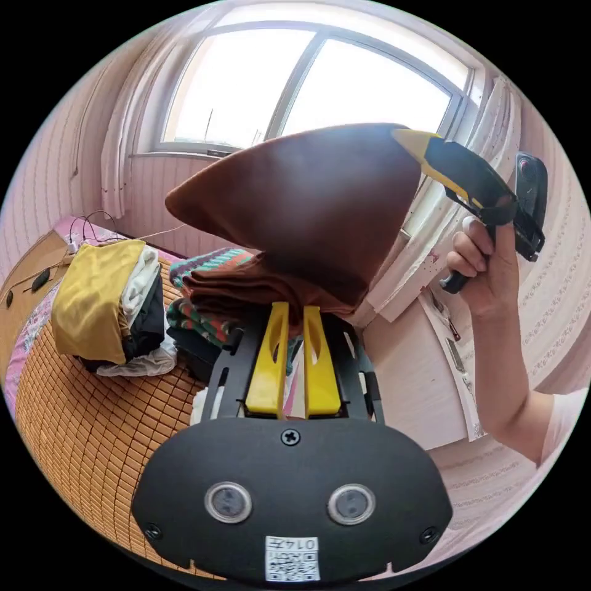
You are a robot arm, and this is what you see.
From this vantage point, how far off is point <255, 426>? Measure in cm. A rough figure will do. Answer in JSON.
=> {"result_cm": 5}
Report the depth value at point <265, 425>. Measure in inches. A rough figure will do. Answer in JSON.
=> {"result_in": 2}
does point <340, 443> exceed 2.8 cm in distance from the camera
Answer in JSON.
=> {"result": true}
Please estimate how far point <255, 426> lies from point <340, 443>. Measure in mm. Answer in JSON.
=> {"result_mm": 28}
